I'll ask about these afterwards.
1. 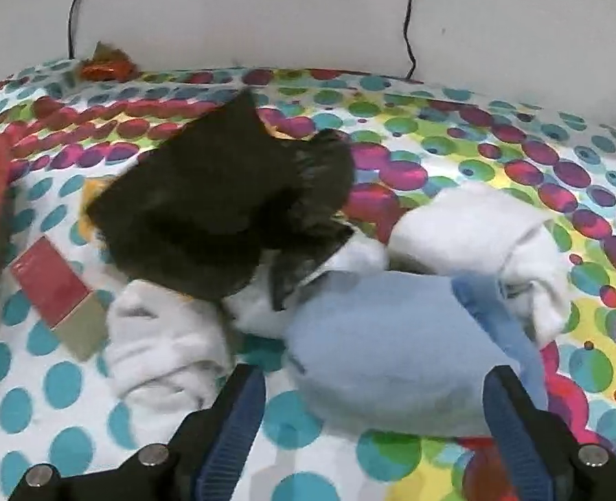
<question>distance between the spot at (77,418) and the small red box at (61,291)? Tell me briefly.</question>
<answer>Around 57 mm.</answer>
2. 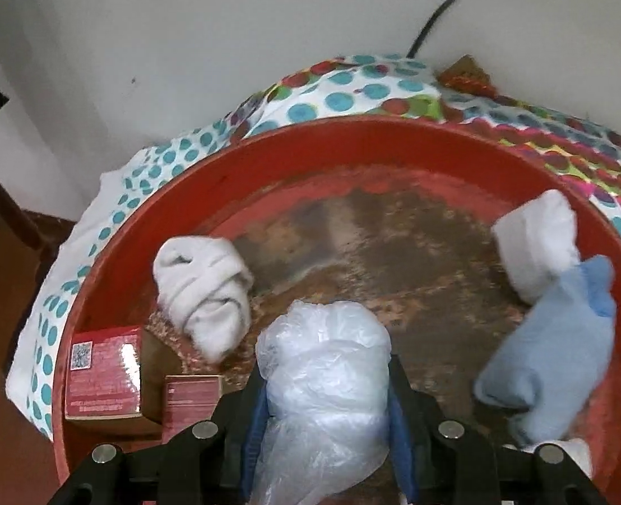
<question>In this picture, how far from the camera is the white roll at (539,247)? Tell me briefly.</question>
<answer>Approximately 142 mm.</answer>
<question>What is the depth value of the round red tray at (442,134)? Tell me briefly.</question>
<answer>Estimated at 218 mm.</answer>
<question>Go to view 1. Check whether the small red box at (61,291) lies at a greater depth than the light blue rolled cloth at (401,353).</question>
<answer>Yes</answer>
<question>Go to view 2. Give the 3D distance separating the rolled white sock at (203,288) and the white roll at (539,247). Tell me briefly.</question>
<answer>The distance is about 167 mm.</answer>
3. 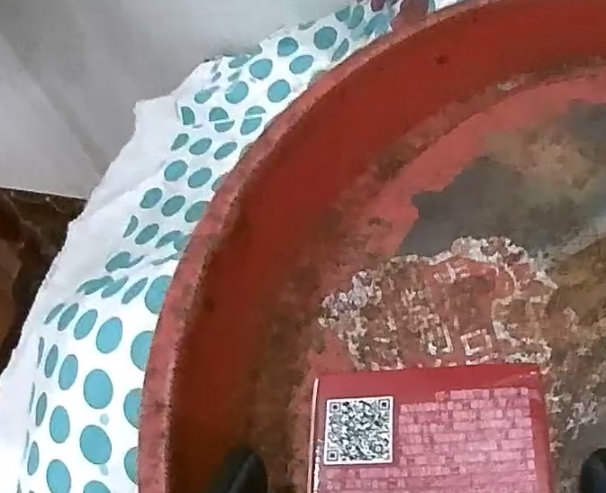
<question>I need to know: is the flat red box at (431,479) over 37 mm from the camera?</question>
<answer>Yes</answer>
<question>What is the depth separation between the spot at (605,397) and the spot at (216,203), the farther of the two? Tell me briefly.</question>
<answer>34 mm more distance.</answer>
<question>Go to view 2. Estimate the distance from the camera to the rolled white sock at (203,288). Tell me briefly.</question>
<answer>162 mm or so.</answer>
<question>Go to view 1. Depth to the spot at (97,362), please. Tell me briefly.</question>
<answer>Maybe 178 mm.</answer>
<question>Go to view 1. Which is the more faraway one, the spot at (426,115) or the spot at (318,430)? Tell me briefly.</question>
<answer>My answer is the spot at (426,115).</answer>
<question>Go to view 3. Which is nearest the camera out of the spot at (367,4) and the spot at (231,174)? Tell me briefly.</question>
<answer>The spot at (231,174) is closer to the camera.</answer>
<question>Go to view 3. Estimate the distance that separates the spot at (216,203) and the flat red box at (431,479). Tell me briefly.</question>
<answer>About 100 mm.</answer>
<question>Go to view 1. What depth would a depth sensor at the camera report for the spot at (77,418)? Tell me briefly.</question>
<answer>The camera is 159 mm from the spot at (77,418).</answer>
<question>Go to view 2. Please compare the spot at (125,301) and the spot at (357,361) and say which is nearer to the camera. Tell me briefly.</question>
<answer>I'd say the spot at (357,361).</answer>
